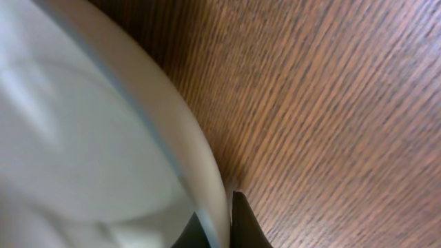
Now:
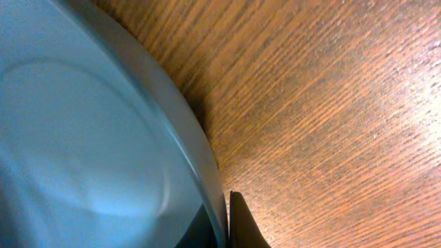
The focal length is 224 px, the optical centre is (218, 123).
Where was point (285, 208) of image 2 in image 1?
out of view
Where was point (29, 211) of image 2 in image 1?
out of view
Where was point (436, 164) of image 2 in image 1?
out of view
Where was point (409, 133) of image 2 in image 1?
out of view
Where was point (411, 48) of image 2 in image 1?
out of view
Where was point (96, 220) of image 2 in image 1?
out of view
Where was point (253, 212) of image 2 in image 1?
out of view
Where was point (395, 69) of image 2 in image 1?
out of view
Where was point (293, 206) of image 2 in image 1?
out of view
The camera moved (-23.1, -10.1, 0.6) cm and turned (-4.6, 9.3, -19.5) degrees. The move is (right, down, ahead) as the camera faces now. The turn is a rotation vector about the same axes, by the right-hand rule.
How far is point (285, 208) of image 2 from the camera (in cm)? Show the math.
In image 1: out of view, so can't triangulate
Depth by eye ≈ 11.0 cm
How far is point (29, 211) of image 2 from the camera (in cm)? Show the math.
In image 1: out of view, so can't triangulate
Depth by eye ≈ 16.0 cm
